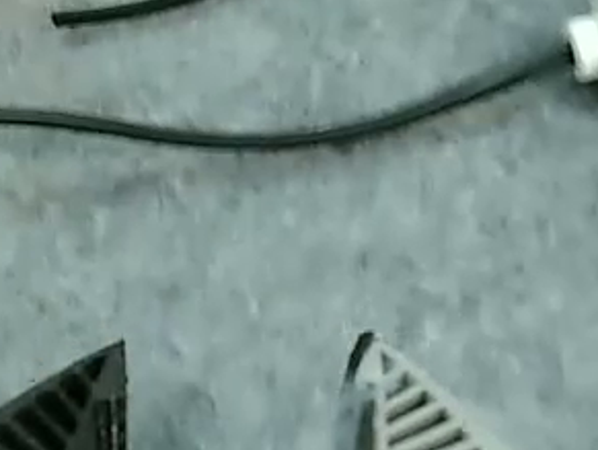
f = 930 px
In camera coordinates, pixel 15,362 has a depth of 7 inches.
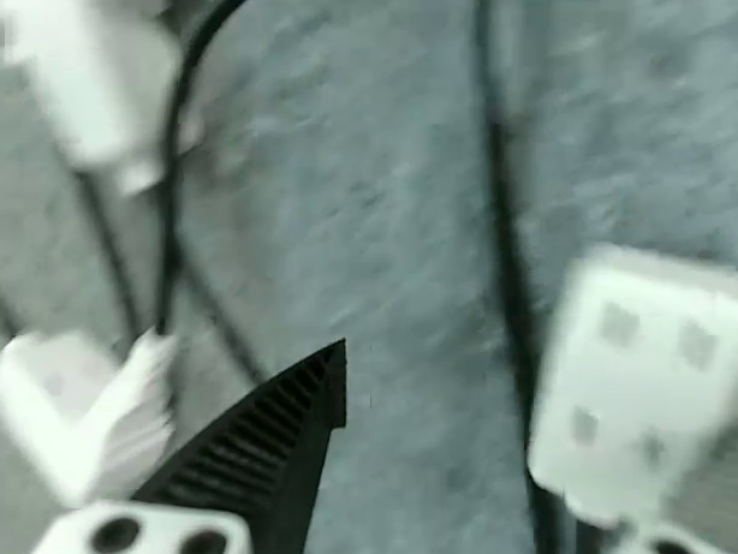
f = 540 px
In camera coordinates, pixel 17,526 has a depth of 9 inches.
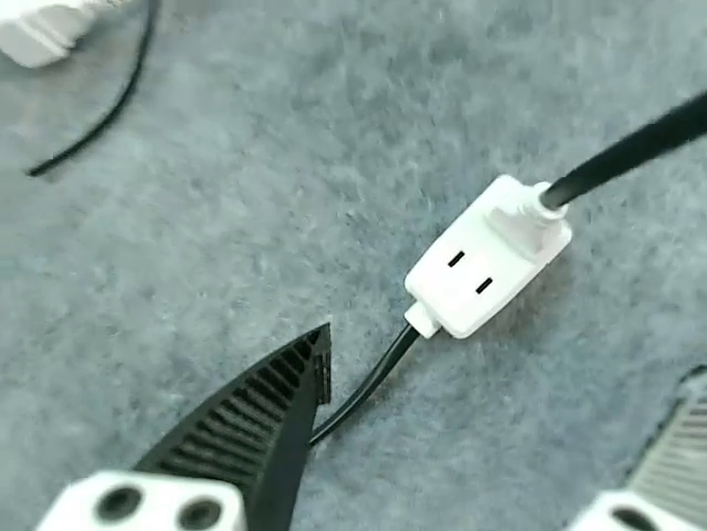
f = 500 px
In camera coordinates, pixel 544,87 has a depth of 7 inches.
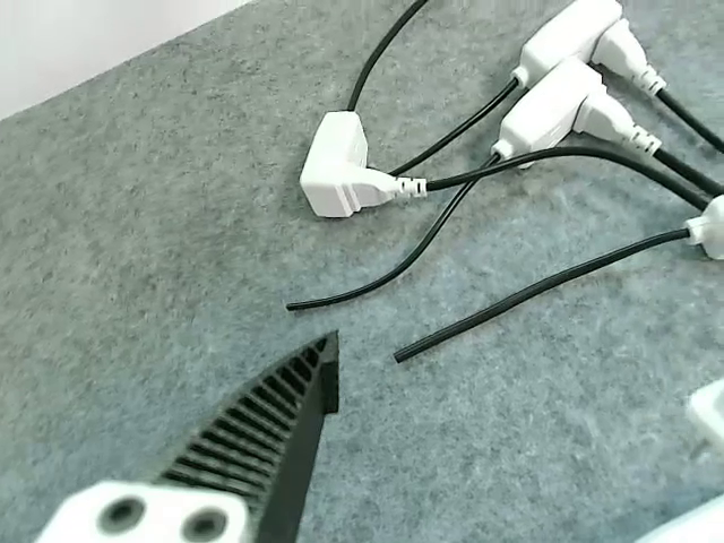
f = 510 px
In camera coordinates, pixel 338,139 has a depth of 10 inches.
